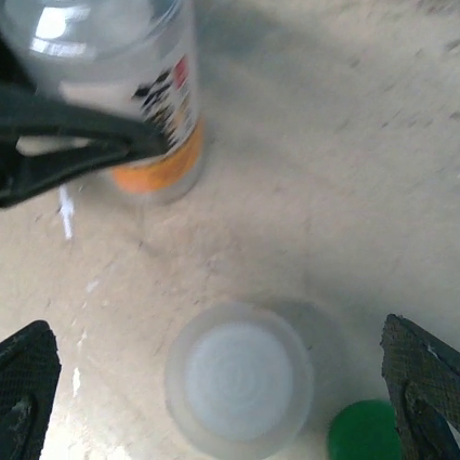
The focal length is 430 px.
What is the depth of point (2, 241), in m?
0.23
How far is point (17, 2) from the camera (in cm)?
11.4
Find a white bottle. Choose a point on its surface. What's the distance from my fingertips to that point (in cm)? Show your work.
Where the fingertips would meet: pixel (218, 342), depth ~ 9.6 cm
White bottle: pixel (93, 15), depth ~ 11.0 cm
Ahead = object depth - fingertip depth = 11.0 - 9.6 = 1.4 cm
Right of the fingertips ~ -3.2 cm
Down from the fingertips ~ -8.0 cm
Total distance = sqrt(ahead**2 + right**2 + down**2) = sqrt(1.4**2 + (-3.2)**2 + (-8.0)**2) = 8.7 cm
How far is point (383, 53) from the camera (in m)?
0.24
